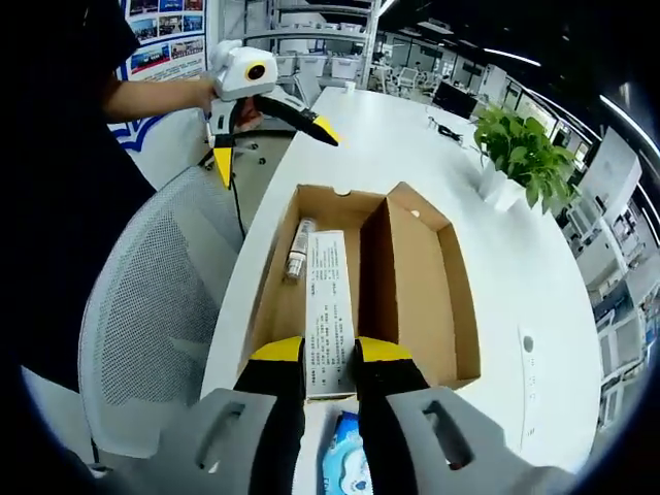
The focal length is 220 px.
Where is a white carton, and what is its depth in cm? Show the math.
Location: (328, 320)
Endpoints: (306, 315), (351, 314)
Size in pixels = sqrt((351 - 306)**2 + (315 - 314)**2) = 45 px
True size ~ 2.7 cm
Distance = focal length * true size / size in pixels = 220 * 2.7 / 45 = 13.2 cm
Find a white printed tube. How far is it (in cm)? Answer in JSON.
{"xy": [307, 226], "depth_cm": 37.6}
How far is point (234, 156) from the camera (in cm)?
191.6
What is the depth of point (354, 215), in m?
0.393
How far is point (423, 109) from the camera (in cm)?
115.5
